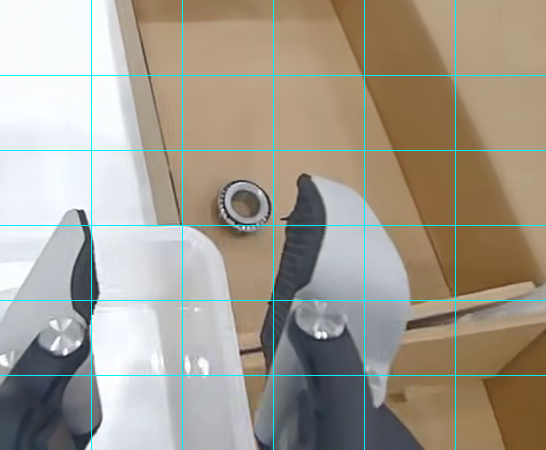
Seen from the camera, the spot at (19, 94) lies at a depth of 12.1 inches.
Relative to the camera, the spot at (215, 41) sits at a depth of 14.9 inches.
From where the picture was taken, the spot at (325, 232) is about 3.9 inches away.
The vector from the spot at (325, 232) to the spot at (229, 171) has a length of 9.7 inches.
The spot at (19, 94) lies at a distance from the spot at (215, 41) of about 6.4 inches.
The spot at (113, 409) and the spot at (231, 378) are 4.1 inches apart.
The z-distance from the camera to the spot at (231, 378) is 7.7 inches.
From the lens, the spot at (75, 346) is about 3.1 inches away.
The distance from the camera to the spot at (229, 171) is 13.3 inches.
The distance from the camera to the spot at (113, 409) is 10.1 inches.
